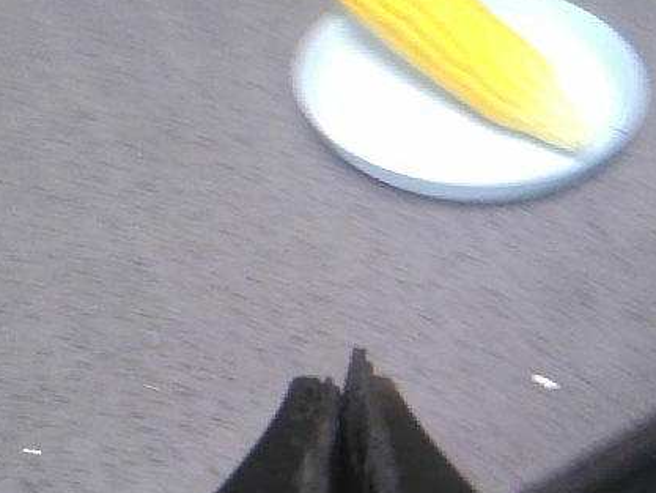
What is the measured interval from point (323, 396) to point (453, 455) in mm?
192

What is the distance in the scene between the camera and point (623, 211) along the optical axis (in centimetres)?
36.9

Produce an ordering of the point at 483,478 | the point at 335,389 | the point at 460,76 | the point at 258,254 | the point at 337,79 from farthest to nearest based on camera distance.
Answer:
the point at 337,79 > the point at 460,76 > the point at 258,254 > the point at 483,478 > the point at 335,389

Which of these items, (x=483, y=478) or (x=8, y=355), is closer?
(x=483, y=478)

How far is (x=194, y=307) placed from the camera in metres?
0.346

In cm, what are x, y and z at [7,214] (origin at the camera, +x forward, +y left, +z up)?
(39.7, 16.3, 1.6)

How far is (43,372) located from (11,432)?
2.8 cm

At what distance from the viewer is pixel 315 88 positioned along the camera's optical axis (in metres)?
0.433

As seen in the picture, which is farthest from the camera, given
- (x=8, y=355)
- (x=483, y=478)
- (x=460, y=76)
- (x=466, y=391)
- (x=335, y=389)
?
(x=460, y=76)

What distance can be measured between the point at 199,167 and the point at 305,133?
62 millimetres

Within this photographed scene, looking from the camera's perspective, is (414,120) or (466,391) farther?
(414,120)

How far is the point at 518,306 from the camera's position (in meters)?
0.335

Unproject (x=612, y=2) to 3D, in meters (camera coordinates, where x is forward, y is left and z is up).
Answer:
(0.500, -0.184, 0.157)

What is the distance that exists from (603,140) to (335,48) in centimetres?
16.5

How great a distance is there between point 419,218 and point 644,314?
0.364 feet

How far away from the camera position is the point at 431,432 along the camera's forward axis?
0.968ft

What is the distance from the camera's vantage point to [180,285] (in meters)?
0.355

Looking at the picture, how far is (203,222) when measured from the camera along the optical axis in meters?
0.383

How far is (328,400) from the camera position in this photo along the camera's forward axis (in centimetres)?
11.0

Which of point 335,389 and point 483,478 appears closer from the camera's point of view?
point 335,389

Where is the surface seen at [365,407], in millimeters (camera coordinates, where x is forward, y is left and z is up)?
(107, -5, -22)

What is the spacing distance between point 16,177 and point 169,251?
0.355 ft

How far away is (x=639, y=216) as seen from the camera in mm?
367
